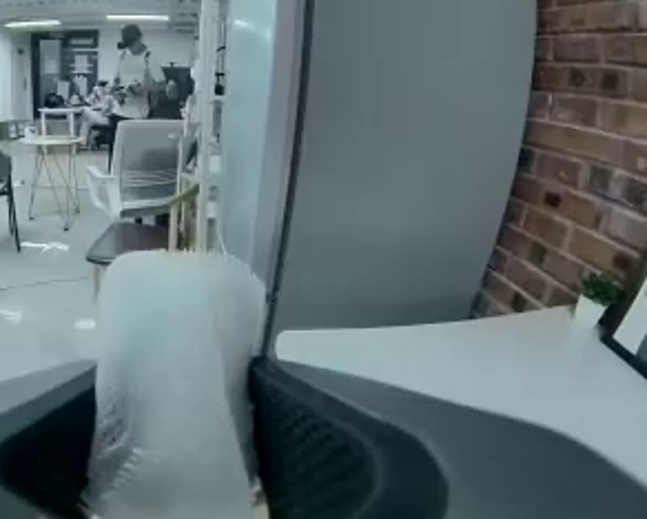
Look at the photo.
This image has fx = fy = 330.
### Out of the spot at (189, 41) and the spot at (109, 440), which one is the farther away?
the spot at (189, 41)

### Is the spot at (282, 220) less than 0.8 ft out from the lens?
no

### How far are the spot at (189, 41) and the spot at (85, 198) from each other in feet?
~7.4 ft

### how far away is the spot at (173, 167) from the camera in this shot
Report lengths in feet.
~5.2 ft

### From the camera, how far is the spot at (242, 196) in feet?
~2.0 ft

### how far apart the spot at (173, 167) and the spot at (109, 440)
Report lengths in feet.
~5.8 ft

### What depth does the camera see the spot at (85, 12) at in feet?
~8.2 ft

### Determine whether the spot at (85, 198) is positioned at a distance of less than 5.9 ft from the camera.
no

